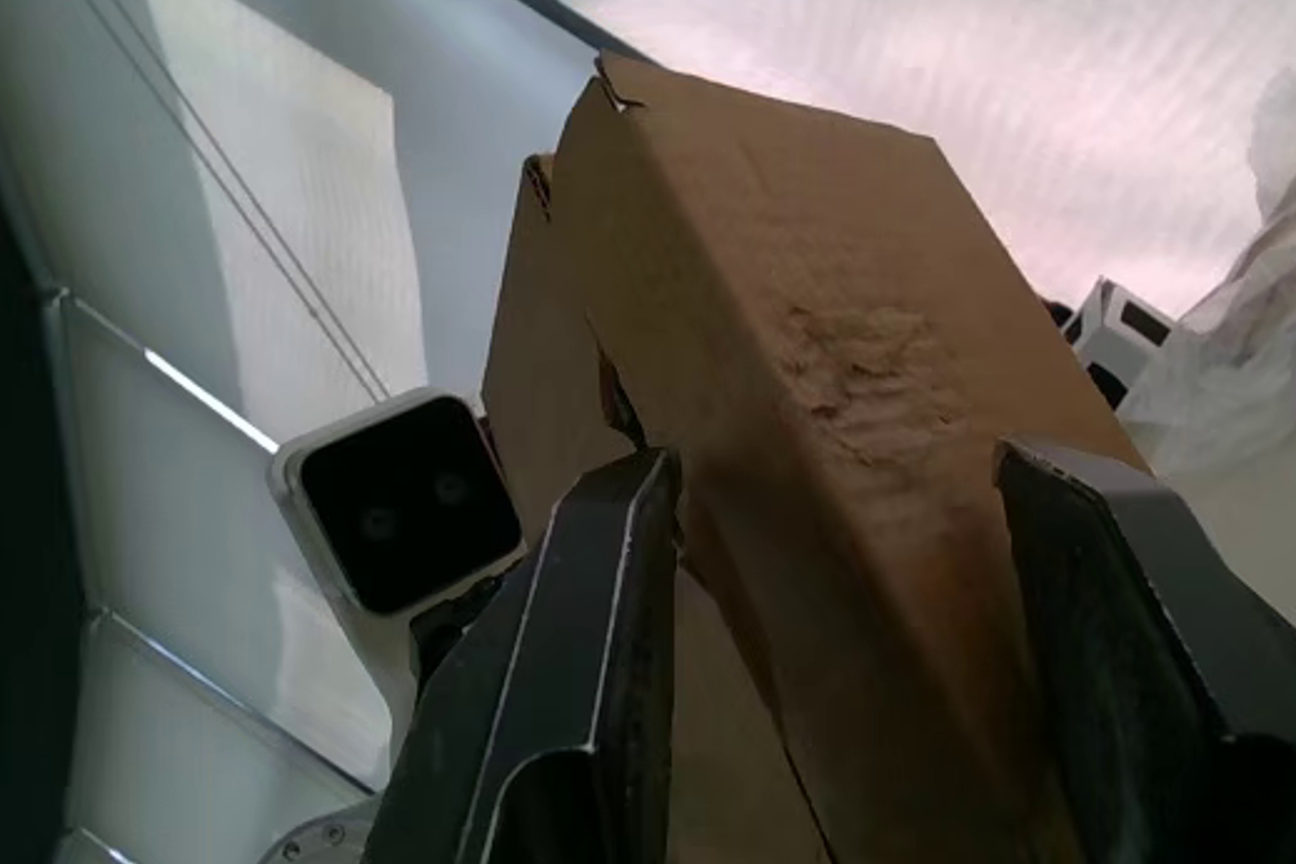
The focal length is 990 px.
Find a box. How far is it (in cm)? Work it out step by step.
Location: (807, 308)
Endpoints: (701, 80), (1081, 856)
Span in pixels = √((1081 − 701)² + (856 − 80)²) = 864 px
Actual span ≈ 9.2 cm
Distance from the camera = focal length × actual span ÷ span in pixels = 990 × 9.2 ÷ 864 = 10.5 cm
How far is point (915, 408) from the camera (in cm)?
10.4
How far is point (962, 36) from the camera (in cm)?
85.8
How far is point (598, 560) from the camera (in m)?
0.074
